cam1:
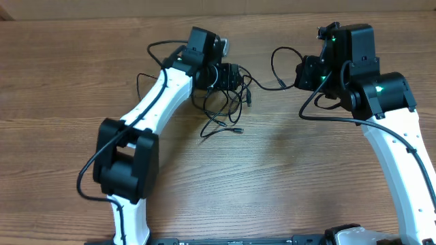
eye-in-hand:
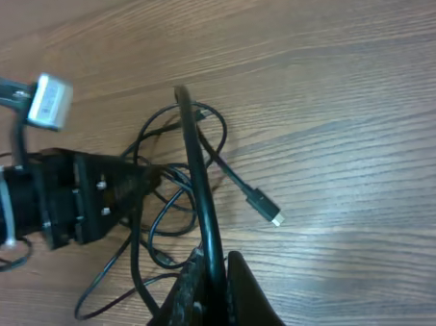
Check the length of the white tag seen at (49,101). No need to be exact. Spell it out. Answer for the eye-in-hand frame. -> Four centimetres.
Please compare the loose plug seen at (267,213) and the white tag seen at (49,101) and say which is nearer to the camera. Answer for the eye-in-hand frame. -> The white tag.
